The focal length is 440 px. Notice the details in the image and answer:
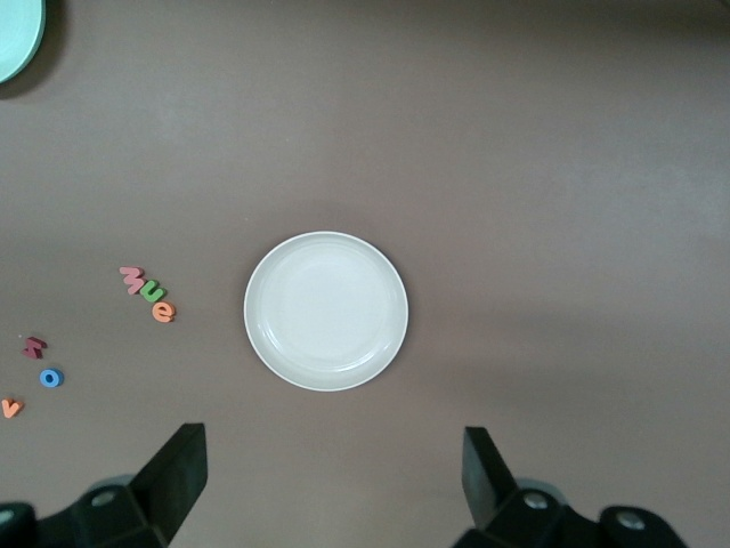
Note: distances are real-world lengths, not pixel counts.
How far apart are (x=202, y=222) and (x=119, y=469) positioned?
1.206ft

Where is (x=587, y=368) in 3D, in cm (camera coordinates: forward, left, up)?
(56.1, -28.1, -11.8)

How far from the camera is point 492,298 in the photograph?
1.805 ft

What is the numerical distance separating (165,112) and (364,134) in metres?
0.239

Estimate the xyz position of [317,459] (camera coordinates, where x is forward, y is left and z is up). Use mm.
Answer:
(593, 68, -248)

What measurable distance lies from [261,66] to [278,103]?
4.5cm

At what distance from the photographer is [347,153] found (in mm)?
526

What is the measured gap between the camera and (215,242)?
54.9cm

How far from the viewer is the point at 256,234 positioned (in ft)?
1.791

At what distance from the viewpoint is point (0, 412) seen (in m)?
0.596

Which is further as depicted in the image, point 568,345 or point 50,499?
point 50,499

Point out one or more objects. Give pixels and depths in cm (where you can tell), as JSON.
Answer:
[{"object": "beige plate", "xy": [327, 311], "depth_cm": 55.3}, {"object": "pale green plate", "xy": [13, 39]}]

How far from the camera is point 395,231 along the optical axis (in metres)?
0.540

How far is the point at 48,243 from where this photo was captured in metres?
0.555

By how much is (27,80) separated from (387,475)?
0.667m

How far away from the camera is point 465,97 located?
51.2 centimetres

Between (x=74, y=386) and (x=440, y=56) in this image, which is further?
(x=74, y=386)

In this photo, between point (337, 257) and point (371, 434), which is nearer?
point (337, 257)
